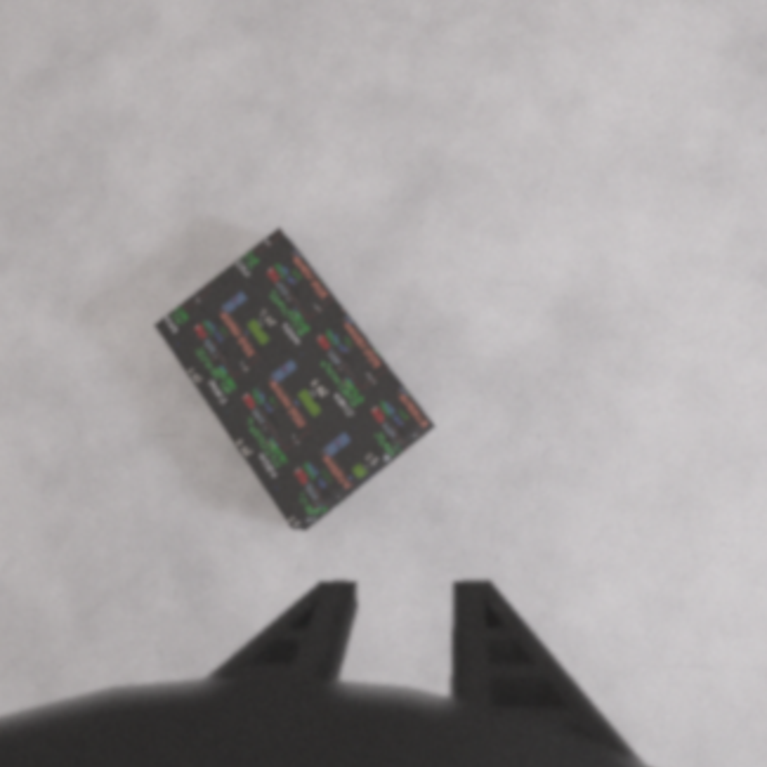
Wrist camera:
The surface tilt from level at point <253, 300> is 0 degrees.
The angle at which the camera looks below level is 73 degrees.
